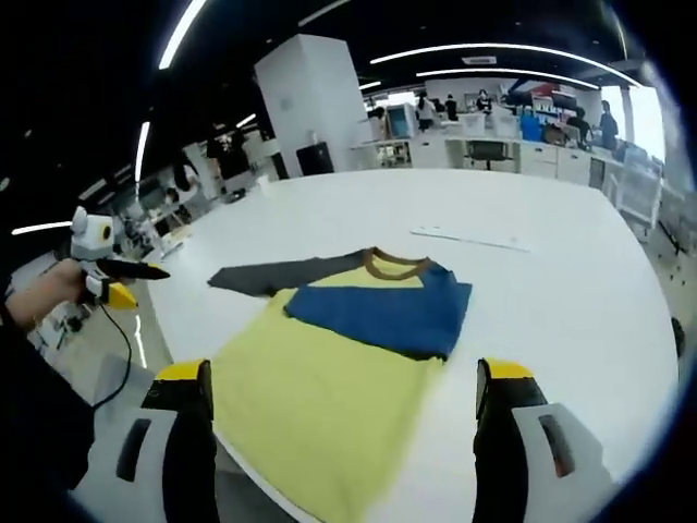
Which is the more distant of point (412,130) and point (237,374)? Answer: point (412,130)
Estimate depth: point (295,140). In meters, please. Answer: 2.90 m
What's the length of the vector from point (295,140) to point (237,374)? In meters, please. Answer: 3.26 m
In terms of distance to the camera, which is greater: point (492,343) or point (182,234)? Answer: point (182,234)
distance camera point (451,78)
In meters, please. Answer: 4.35 m
